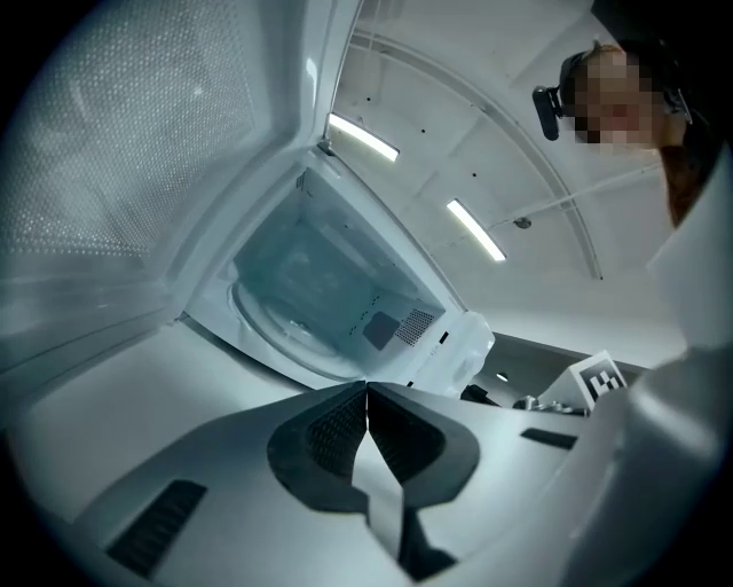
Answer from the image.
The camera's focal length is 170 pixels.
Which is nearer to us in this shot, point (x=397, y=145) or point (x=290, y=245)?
Point (x=290, y=245), by the look of it.
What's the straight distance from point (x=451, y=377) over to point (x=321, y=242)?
Straight line: 404 millimeters.
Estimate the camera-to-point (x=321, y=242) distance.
Around 412 millimeters.
